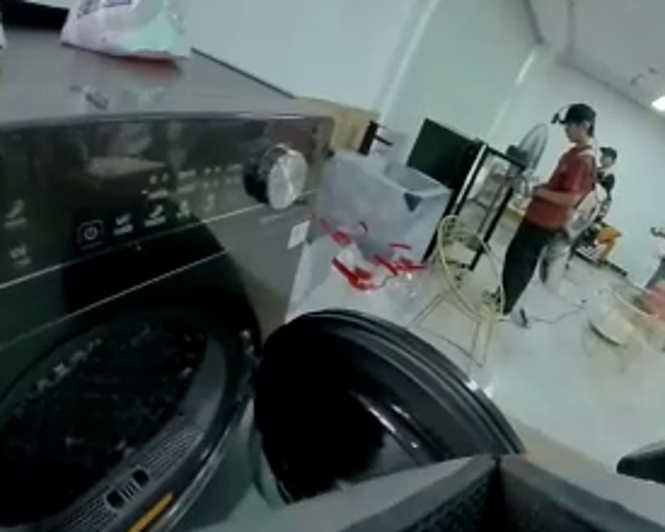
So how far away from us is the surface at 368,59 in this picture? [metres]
~1.614 metres
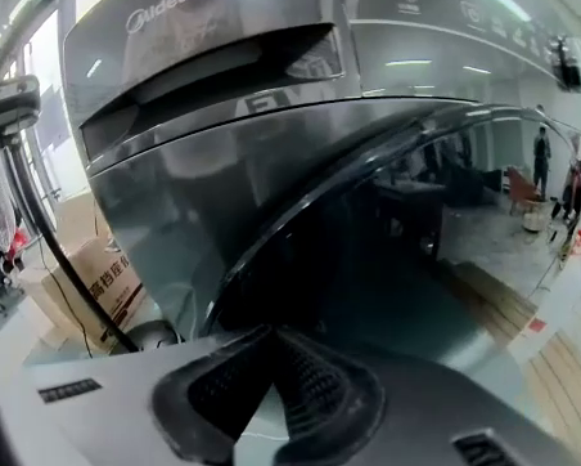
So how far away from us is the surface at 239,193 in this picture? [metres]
~0.103 metres
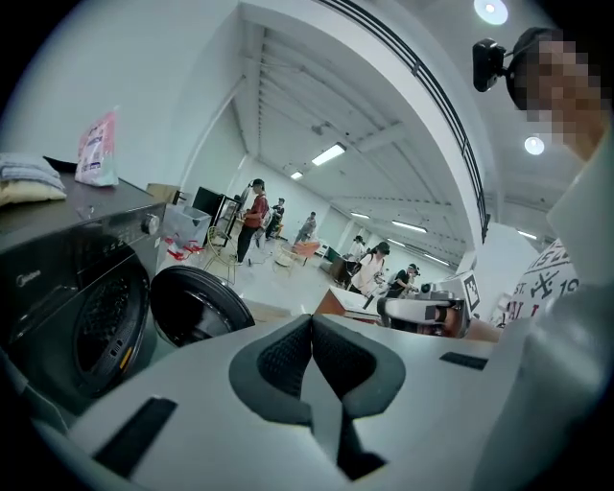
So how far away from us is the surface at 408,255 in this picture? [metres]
~4.552 metres
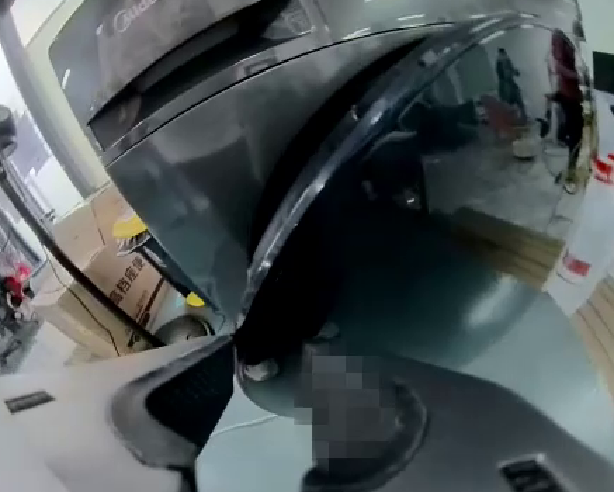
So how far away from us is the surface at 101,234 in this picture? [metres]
~0.732 metres
